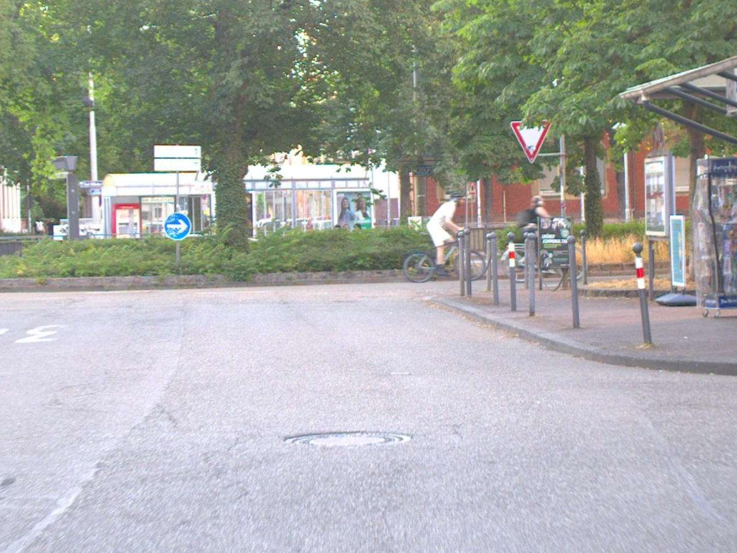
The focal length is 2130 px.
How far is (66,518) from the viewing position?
1044cm

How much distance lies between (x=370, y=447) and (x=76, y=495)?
8.54 feet

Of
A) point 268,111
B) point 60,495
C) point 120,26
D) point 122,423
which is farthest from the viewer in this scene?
point 120,26

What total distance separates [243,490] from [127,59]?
37776mm

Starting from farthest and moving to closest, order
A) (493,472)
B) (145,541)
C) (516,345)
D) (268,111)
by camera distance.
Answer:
(268,111) → (516,345) → (493,472) → (145,541)

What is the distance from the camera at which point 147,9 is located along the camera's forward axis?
4766 centimetres

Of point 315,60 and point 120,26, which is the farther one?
point 120,26

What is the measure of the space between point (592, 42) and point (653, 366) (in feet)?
36.6

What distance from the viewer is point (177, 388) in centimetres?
1796

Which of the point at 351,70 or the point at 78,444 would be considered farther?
the point at 351,70

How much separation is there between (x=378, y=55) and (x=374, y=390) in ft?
93.1

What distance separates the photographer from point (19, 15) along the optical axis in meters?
45.5

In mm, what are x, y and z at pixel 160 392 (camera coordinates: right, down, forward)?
(-1707, 947, 17478)

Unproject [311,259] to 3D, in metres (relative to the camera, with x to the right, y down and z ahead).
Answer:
(-1.25, -0.37, 46.50)

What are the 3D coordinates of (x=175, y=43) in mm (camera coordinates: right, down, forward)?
(-4573, -5466, 50352)

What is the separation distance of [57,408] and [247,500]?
607 centimetres

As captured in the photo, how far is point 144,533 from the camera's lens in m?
9.91

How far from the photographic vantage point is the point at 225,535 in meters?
9.79

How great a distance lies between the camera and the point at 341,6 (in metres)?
43.8

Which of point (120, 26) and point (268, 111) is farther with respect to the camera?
point (120, 26)

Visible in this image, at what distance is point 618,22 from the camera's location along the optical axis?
33.4 meters

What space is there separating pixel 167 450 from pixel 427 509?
2.95 m

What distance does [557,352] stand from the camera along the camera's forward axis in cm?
2267
